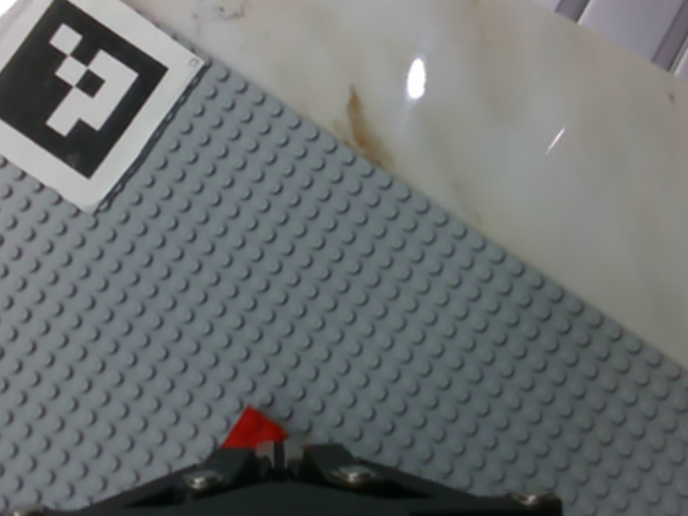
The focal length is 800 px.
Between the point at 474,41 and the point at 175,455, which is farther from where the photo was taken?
the point at 474,41

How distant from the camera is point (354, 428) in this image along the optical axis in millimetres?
280

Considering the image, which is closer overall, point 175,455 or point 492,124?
point 175,455

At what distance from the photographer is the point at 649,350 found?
289 millimetres

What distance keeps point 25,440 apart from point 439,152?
0.179 m

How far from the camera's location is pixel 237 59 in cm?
29.3

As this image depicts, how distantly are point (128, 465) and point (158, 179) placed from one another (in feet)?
0.333

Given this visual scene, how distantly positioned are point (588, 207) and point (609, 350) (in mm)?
51

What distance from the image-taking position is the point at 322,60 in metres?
0.295

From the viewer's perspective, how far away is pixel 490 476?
11.04 inches

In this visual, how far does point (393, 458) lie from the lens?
278 millimetres

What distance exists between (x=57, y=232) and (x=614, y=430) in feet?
0.681

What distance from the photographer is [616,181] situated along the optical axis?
29.7cm

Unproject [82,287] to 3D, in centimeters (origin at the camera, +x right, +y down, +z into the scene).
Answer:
(-9.3, 1.0, 28.1)

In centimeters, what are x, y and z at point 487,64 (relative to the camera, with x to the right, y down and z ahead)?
(5.3, -7.2, 29.8)

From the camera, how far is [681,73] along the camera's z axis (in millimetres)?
304

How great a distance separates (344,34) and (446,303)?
4.18 inches

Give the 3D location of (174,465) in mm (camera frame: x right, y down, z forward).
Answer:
(-59, 72, 275)

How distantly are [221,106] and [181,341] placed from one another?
87 millimetres

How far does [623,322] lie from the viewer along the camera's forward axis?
0.291 meters
